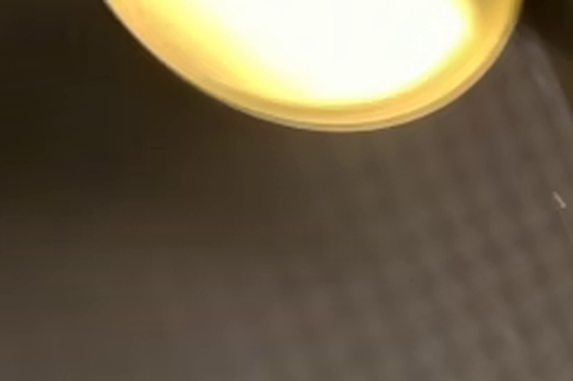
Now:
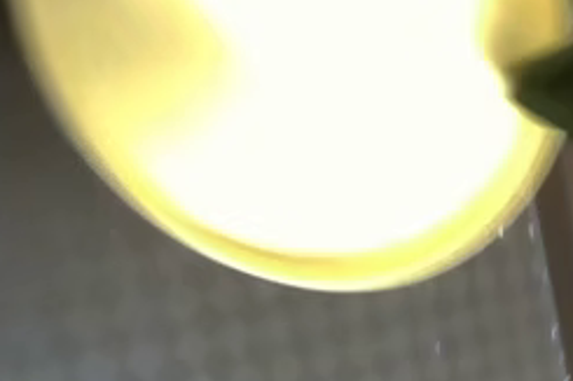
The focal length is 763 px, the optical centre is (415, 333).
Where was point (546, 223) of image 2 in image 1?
out of view
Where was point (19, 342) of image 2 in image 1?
out of view
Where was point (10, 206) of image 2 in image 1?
[62, 279]
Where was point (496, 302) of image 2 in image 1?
[567, 274]
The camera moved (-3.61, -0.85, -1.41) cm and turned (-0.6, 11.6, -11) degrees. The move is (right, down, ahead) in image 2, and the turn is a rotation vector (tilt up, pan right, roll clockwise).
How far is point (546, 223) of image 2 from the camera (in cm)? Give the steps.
Match in image 1: out of view, so can't triangulate
Depth ≈ 38.0 cm
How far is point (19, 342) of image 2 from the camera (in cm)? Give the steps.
Match in image 1: out of view, so can't triangulate
Depth ≈ 26.1 cm
